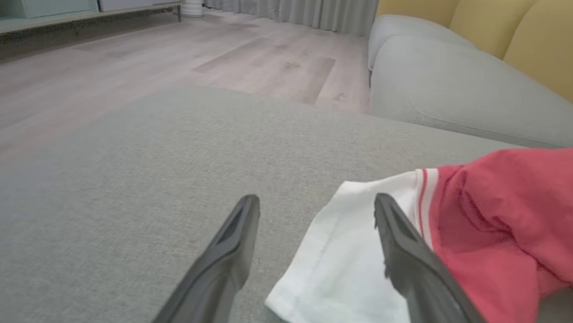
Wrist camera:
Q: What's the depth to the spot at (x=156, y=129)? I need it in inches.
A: about 13.5 in
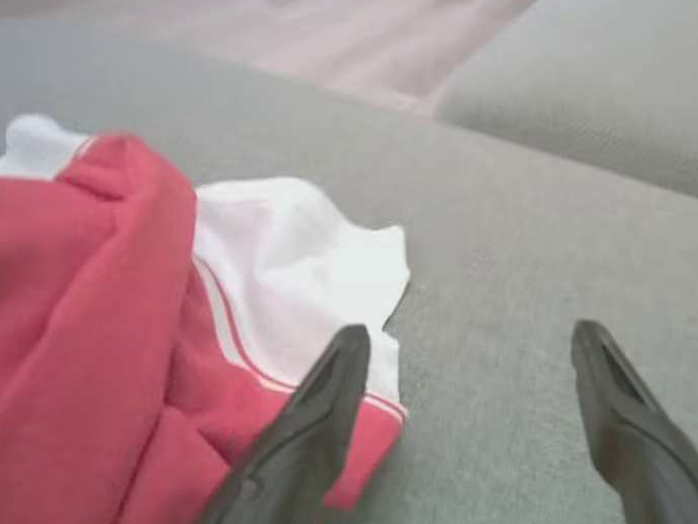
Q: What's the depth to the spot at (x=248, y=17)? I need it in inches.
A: about 63.5 in
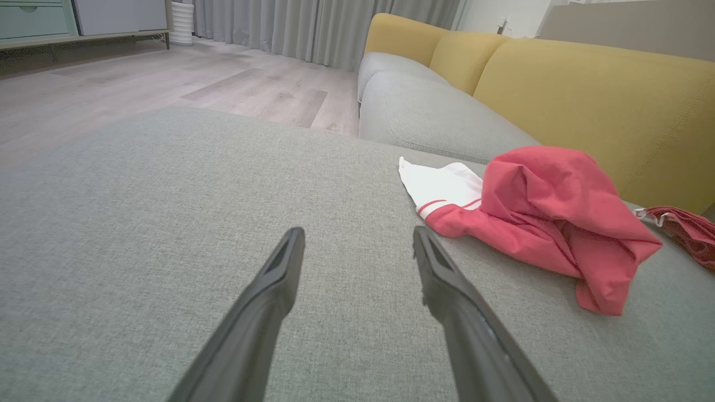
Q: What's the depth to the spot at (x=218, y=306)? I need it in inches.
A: about 6.8 in
